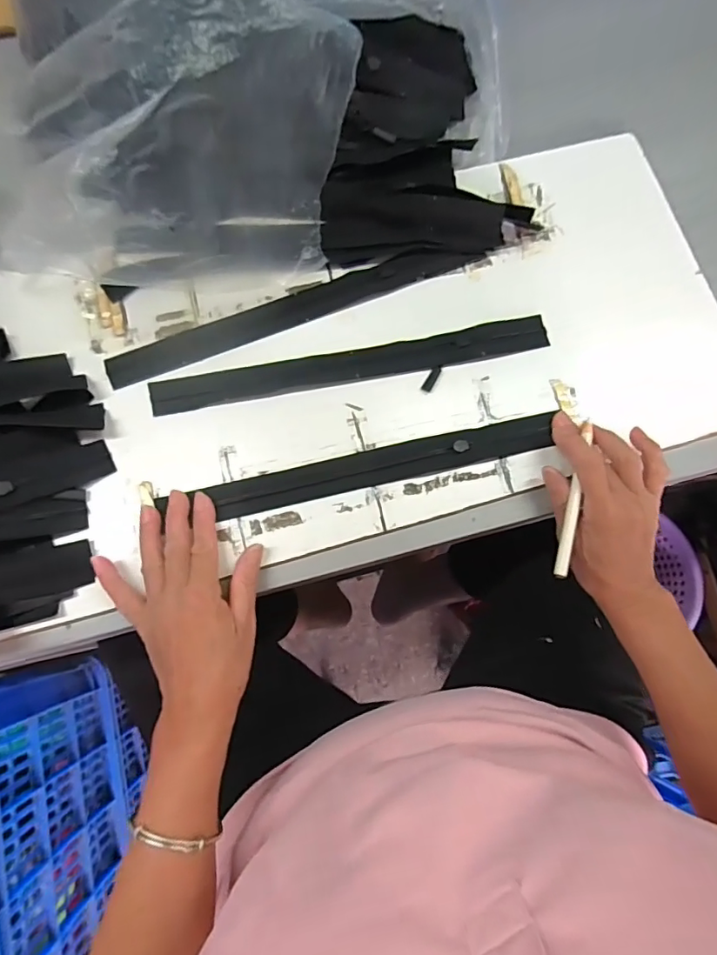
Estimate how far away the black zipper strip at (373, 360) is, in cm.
45.9
